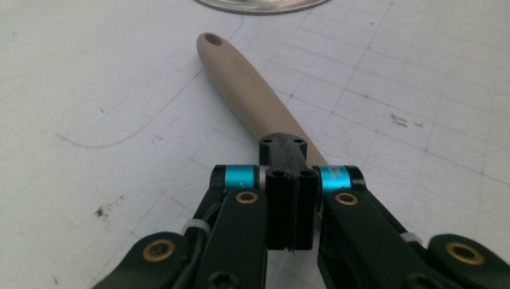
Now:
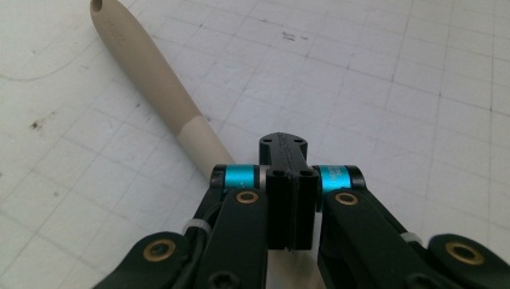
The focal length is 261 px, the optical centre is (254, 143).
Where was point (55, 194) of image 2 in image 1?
out of view
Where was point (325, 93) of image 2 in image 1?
[460, 208]
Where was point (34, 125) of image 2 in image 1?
[99, 213]
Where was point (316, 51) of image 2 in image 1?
[437, 144]
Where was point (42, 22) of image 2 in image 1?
[113, 74]
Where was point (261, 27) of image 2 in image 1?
[364, 104]
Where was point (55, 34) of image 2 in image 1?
[126, 90]
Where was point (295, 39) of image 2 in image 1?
[407, 125]
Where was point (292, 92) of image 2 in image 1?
[417, 202]
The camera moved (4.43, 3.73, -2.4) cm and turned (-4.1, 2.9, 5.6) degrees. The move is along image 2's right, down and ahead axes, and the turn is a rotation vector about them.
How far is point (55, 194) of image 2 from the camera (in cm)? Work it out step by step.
Match in image 1: out of view, so can't triangulate
Depth by eye ≈ 11.4 cm
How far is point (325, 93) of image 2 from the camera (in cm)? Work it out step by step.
Match in image 1: (460, 208)
Lens distortion: small
Without the rotation = (460, 208) rotated by (4.1, -2.9, -5.6) degrees = (441, 168)
Parallax in x = 441 − 325 = 116 px
Pixels from centre = 441 − 254 = 187 px
Depth = (focal length × move right − pixels from centre × move ahead) / parallax = (261 × 4.43 − 187 × (-2.4)) / 116 = (1156.23 − (-448.8)) / 116 = 1605.03 / 116 = 13.8 cm
